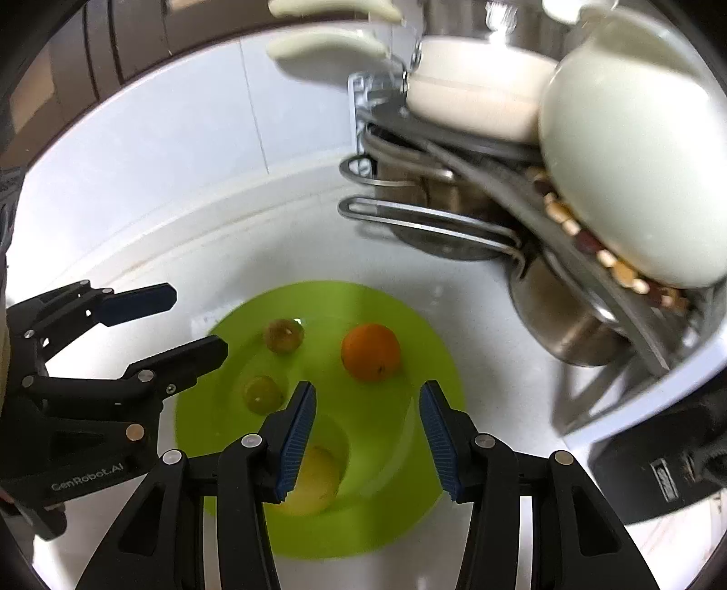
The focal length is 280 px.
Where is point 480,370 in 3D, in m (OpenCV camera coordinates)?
(0.091, 0.048, 0.212)

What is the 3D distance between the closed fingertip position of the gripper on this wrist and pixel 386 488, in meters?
0.082

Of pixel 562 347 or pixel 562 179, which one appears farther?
pixel 562 347

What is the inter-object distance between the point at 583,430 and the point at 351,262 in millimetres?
278

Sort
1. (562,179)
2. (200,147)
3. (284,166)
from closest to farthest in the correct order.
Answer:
(562,179), (200,147), (284,166)

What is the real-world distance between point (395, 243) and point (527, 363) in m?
0.187

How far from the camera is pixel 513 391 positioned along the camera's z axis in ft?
0.649

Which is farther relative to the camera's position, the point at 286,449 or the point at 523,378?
the point at 523,378

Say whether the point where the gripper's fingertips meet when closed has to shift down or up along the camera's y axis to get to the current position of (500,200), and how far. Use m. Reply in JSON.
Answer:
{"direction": "up", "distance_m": 0.106}

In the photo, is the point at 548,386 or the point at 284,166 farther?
the point at 284,166

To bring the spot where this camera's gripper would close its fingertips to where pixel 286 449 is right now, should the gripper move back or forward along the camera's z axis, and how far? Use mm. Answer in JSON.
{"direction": "back", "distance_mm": 56}

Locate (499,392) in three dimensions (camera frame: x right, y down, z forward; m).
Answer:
(0.104, 0.065, 0.199)

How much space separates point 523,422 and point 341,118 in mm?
400

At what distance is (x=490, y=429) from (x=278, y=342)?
0.571 feet

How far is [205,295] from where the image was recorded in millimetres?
271

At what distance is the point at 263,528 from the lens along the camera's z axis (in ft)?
0.151

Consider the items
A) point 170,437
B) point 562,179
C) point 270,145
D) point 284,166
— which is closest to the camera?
point 562,179

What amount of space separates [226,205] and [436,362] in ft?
1.073

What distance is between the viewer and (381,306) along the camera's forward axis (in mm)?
230

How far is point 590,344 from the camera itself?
6.94 inches

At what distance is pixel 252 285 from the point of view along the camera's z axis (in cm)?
27.6

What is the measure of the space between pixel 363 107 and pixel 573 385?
0.366 meters

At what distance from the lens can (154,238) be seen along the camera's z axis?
0.987 feet

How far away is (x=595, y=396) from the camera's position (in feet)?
0.604

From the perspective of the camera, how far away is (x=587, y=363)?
19.3cm

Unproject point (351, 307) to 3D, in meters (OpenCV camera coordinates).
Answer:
(-0.014, -0.003, 0.235)

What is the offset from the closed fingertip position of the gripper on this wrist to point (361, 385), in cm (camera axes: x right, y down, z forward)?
(-0.6, 1.9, 7.5)
